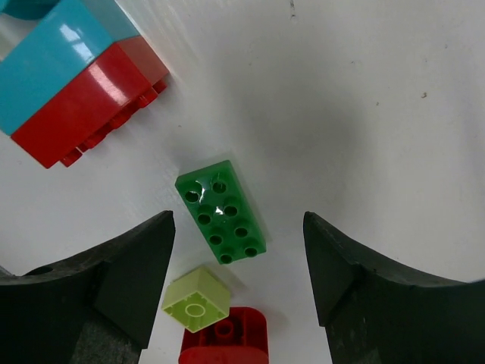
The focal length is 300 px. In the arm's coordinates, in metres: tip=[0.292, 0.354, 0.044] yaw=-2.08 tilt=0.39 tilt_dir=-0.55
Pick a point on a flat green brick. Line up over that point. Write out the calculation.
Flat green brick: pixel (221, 213)
Where the gripper would land: (238, 202)
Gap right in the picture: about -0.010 m
Gap up in the picture: about -0.008 m
Picture right, in the arm's axes = (cos(yaw), sin(yaw)) = (cos(-2.08), sin(-2.08)) = (-0.487, -0.873)
Picture up, in the arm's axes = (-sin(yaw), cos(yaw)) = (0.873, -0.487)
Move = gap right * picture right + gap up * picture up = -0.010 * (-0.487, -0.873) + (-0.008) * (0.873, -0.487) = (-0.002, 0.013) m
Target = tip + move = (0.292, 0.354) + (-0.002, 0.013) = (0.290, 0.367) m
Length of the move = sqrt((-0.002)^2 + 0.013^2) = 0.013 m
Lined up before moving (within 0.02 m)? 0.013 < 0.02, so yes
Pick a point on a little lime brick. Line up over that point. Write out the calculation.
Little lime brick: pixel (195, 308)
Where the gripper would land: (238, 202)
Gap right in the picture: about -0.030 m
Gap up in the picture: about -0.080 m
Picture right, in the arm's axes = (cos(yaw), sin(yaw)) = (cos(-2.08), sin(-2.08)) = (-0.487, -0.873)
Picture up, in the arm's axes = (-sin(yaw), cos(yaw)) = (0.873, -0.487)
Move = gap right * picture right + gap up * picture up = -0.030 * (-0.487, -0.873) + (-0.080) * (0.873, -0.487) = (-0.055, 0.065) m
Target = tip + move = (0.292, 0.354) + (-0.055, 0.065) = (0.237, 0.419) m
Length of the move = sqrt((-0.055)^2 + 0.065^2) = 0.085 m
Lined up before moving (within 0.02 m)? 0.085 >= 0.02, so no
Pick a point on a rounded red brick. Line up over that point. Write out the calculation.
Rounded red brick: pixel (223, 345)
Where the gripper would land: (238, 202)
Gap right in the picture: about -0.011 m
Gap up in the picture: about -0.103 m
Picture right, in the arm's axes = (cos(yaw), sin(yaw)) = (cos(-2.08), sin(-2.08)) = (-0.487, -0.873)
Picture up, in the arm's axes = (-sin(yaw), cos(yaw)) = (0.873, -0.487)
Move = gap right * picture right + gap up * picture up = -0.011 * (-0.487, -0.873) + (-0.103) * (0.873, -0.487) = (-0.085, 0.060) m
Target = tip + move = (0.292, 0.354) + (-0.085, 0.060) = (0.207, 0.414) m
Length of the move = sqrt((-0.085)^2 + 0.060^2) = 0.104 m
Lined up before moving (within 0.02 m)? 0.104 >= 0.02, so no
